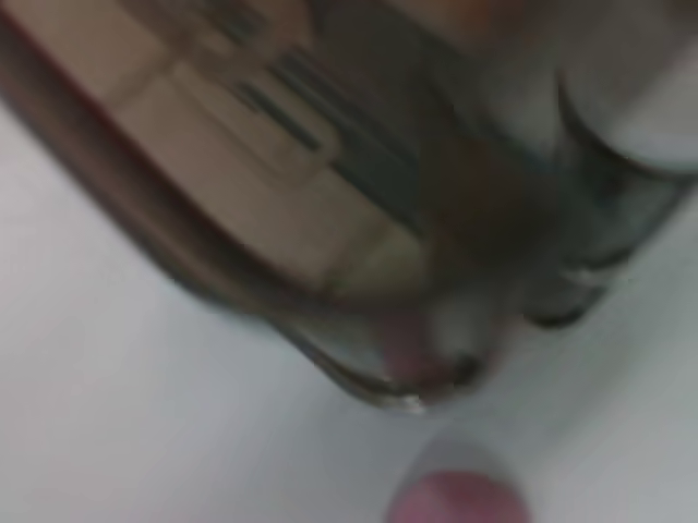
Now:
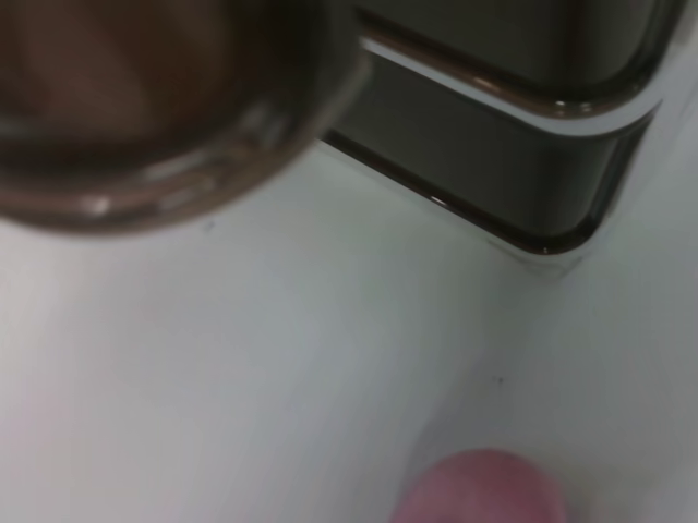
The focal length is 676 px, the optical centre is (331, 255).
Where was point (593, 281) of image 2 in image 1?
[572, 347]
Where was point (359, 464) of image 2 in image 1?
[377, 461]
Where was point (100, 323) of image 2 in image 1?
[190, 326]
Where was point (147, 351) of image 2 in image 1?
[224, 353]
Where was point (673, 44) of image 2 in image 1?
[639, 242]
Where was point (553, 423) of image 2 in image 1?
[527, 449]
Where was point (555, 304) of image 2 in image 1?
[541, 361]
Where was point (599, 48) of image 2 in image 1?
[592, 243]
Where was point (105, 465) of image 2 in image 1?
[182, 435]
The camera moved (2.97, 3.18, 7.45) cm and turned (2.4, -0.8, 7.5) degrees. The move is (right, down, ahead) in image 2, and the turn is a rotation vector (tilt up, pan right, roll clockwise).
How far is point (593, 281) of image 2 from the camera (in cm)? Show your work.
Match in image 1: (572, 347)
Lens distortion: small
With the camera's turn undone = (572, 347) rotated by (-2.4, 0.8, -7.5) degrees = (596, 343)
Shift in y = 343 − 281 = 62 px
Pixels from centre = 343 − 255 = 88 px
Depth = (focal length × move down − pixels from centre × move ahead) / shift = (676 × 3.18 − 88 × 7.45) / 62 = (2149.68 − 655.6) / 62 = 1494.08 / 62 = 24.1 cm
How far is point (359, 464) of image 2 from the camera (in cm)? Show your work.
Match in image 1: (377, 461)
Lens distortion: small
With the camera's turn undone = (377, 461) rotated by (-2.4, 0.8, -7.5) degrees = (416, 484)
Shift in x = 416 − 359 = 57 px
Pixels from centre = 416 − 331 = 85 px
Depth = (focal length × move right − pixels from centre × move ahead) / shift = (676 × 2.97 − 85 × 7.45) / 57 = (2007.72 − 633.25) / 57 = 1374.47 / 57 = 24.1 cm
